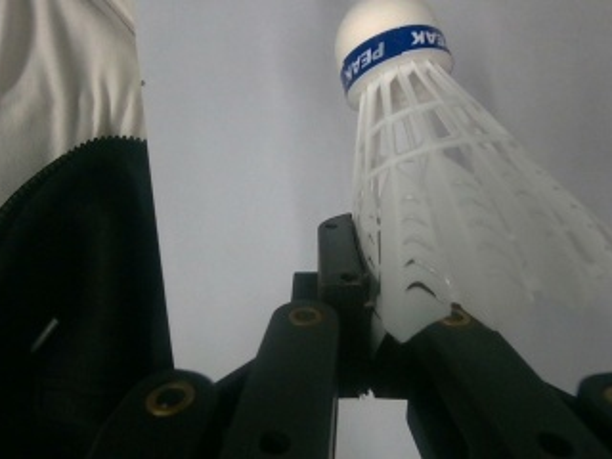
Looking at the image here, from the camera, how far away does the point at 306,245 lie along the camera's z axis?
181mm

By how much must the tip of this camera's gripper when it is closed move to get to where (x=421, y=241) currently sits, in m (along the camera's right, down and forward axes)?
(0.011, -0.004, -0.033)

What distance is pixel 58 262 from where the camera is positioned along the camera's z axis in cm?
21.1

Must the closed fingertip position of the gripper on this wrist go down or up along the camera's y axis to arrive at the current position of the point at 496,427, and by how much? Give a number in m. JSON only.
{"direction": "down", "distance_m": 0.017}

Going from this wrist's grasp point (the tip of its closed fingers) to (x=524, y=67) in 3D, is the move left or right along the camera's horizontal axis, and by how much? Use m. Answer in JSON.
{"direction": "right", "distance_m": 0.073}

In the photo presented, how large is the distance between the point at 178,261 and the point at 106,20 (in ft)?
0.483

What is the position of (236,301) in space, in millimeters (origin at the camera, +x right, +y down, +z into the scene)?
(-31, 33, 189)

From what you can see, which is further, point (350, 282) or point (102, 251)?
point (102, 251)

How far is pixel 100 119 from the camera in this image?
0.226 metres

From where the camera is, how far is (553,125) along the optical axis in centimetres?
15.5

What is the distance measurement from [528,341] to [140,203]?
0.637 ft

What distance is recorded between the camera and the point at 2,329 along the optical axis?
19.3 cm

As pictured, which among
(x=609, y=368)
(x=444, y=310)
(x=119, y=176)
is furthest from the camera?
(x=119, y=176)

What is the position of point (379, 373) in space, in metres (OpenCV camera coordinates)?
(0.014, 0.028, 0.080)

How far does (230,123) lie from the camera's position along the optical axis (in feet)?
0.618

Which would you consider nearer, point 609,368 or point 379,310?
point 379,310

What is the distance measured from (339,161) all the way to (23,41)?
183mm

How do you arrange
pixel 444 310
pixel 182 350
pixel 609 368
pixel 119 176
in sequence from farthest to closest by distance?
pixel 119 176 → pixel 182 350 → pixel 609 368 → pixel 444 310

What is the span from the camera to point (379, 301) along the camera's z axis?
0.082m

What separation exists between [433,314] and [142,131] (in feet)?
0.670

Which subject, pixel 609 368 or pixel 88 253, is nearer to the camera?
pixel 609 368

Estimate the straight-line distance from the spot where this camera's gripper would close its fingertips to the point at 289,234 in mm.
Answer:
72

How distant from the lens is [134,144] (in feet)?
0.732

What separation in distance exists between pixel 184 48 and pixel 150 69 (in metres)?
0.020

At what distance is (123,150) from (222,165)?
2.67 inches

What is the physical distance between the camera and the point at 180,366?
0.197 m

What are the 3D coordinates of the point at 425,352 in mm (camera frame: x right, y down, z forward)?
(20, 21, 69)
